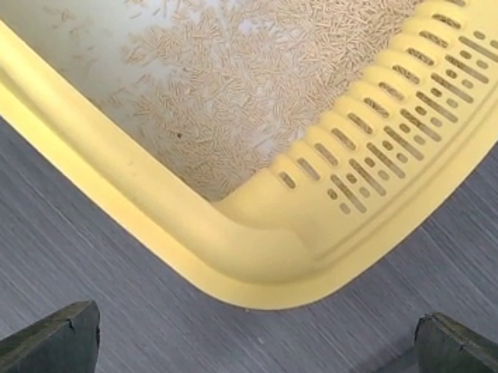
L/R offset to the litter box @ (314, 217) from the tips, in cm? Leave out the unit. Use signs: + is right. 2.7
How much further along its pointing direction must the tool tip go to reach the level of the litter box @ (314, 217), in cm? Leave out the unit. 10.7
